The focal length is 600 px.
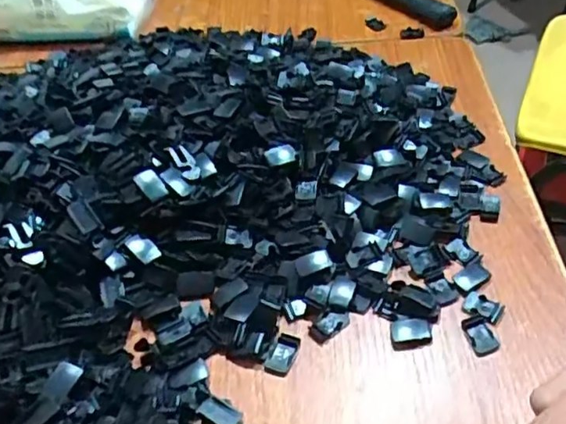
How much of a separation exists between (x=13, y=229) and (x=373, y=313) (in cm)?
19.3

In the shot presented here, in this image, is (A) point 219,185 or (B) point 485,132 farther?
(B) point 485,132

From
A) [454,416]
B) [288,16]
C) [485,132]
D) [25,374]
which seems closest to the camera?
[454,416]

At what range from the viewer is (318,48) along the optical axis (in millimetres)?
477

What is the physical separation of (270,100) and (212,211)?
9.7 cm

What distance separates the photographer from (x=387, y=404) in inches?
11.01

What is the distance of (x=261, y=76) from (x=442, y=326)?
0.218 m

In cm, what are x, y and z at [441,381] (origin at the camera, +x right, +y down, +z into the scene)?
(7.6, 8.1, 28.2)

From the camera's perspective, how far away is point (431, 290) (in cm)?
31.3

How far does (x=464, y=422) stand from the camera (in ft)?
0.876

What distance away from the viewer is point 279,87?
415 millimetres

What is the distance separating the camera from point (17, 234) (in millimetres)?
335

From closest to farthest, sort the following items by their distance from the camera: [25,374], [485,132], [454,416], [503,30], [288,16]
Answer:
[454,416] < [25,374] < [485,132] < [288,16] < [503,30]

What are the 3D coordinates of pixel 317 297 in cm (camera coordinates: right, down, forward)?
(1.9, 4.5, 31.9)

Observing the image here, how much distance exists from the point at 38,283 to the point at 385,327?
17.6 centimetres

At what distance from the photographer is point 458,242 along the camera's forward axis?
1.099 ft

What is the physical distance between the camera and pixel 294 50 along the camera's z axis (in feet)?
1.608

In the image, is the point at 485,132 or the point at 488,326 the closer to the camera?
the point at 488,326

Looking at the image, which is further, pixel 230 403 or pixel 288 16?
pixel 288 16

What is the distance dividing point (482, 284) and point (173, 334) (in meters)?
0.163

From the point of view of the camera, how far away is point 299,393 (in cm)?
28.9

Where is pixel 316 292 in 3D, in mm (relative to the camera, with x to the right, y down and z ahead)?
(18, 43, 321)

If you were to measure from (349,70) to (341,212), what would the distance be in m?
0.142
